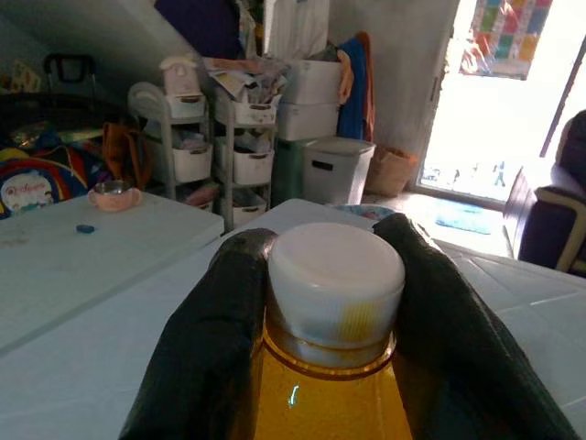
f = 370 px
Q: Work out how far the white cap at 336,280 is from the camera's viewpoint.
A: approximately 6.7 cm
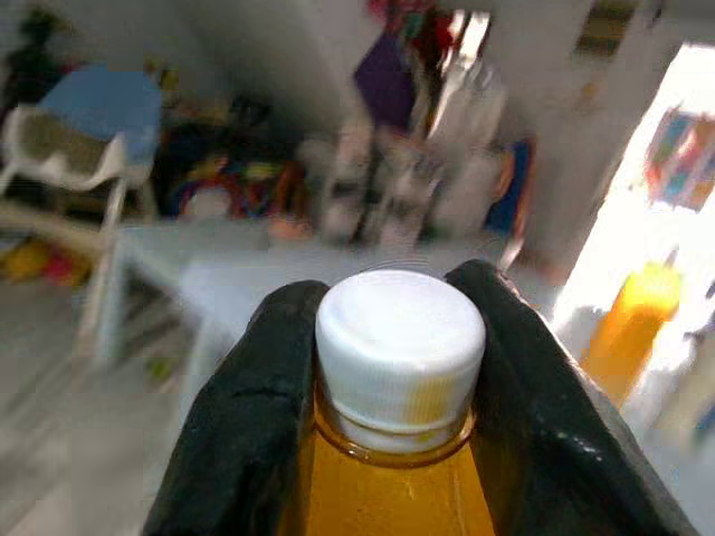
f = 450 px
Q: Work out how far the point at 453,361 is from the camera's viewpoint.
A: approximately 6.5 cm
